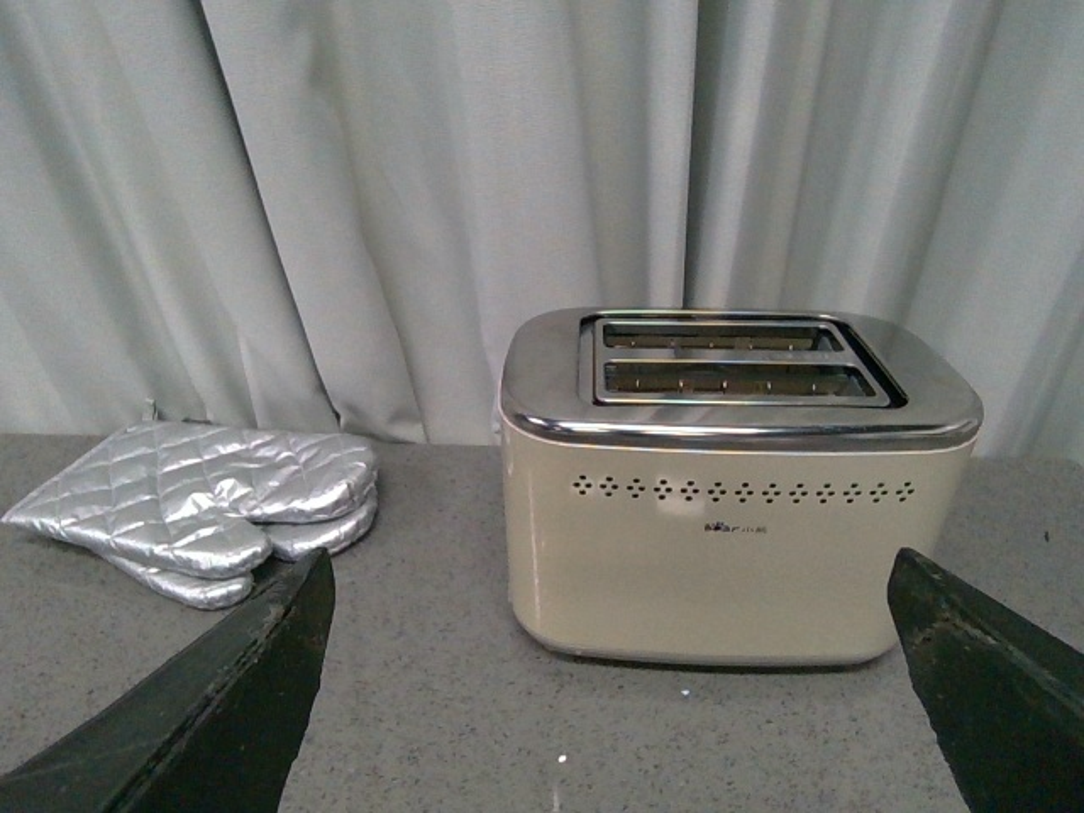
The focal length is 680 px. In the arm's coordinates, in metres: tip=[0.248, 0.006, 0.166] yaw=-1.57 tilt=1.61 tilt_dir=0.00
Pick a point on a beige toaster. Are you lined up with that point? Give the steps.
Beige toaster: pixel (720, 475)
Where the gripper would land if it went straight down: below the image
Gap right in the image ≈ 0.074 m
Gap up in the image ≈ 0.198 m
Image right, in the arm's axes = (cos(yaw), sin(yaw)) = (cos(-1.57), sin(-1.57)) = (0.001, -1.000)
Image up, in the arm's axes = (-sin(yaw), cos(yaw)) = (1.000, 0.001)
Move = gap right × image right + gap up × image up = 0.074 × (0.001, -1.000) + 0.198 × (1.000, 0.001) = (0.198, -0.074) m
New position = tip + move = (0.248, 0.006) + (0.198, -0.074) = (0.446, -0.068) m
Length of the move = √(0.198² + (-0.074)²) = 0.211 m
Lined up (within 0.02 m)? 0.211 ≥ 0.02, so no
